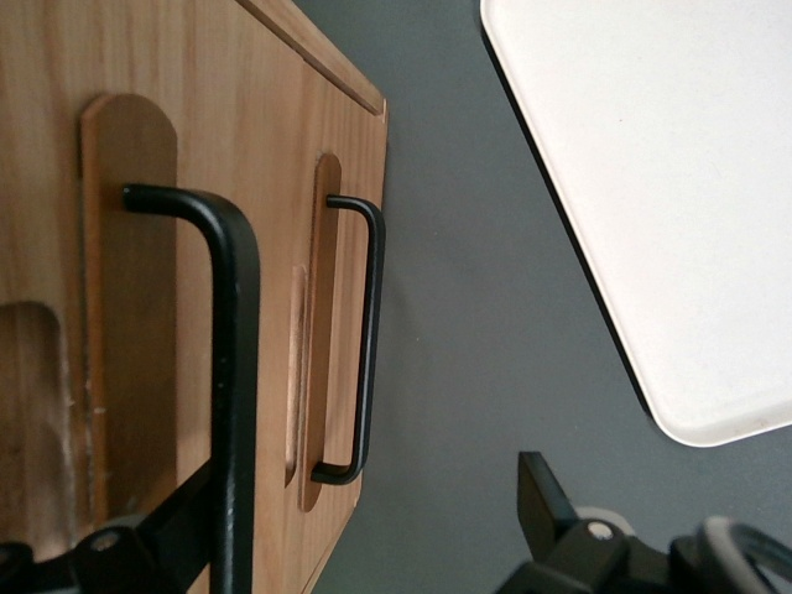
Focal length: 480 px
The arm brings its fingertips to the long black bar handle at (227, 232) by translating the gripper thirty-three millimetres left, seventy-four millimetres up and twenty-nine millimetres back.
